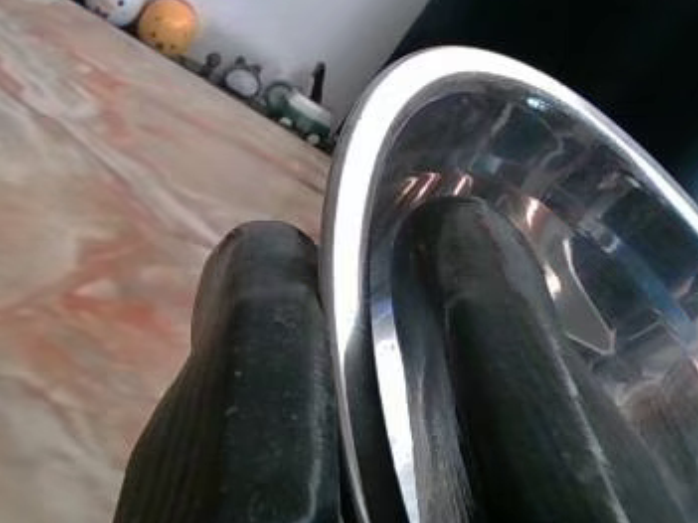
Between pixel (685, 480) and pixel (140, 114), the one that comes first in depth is pixel (685, 480).
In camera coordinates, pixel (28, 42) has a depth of 62.7cm.
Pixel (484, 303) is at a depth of 7.7cm.
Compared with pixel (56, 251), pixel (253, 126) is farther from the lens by 42.2cm.
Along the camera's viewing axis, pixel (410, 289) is 9.4cm out.
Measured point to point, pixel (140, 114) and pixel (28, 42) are 10.6cm apart.
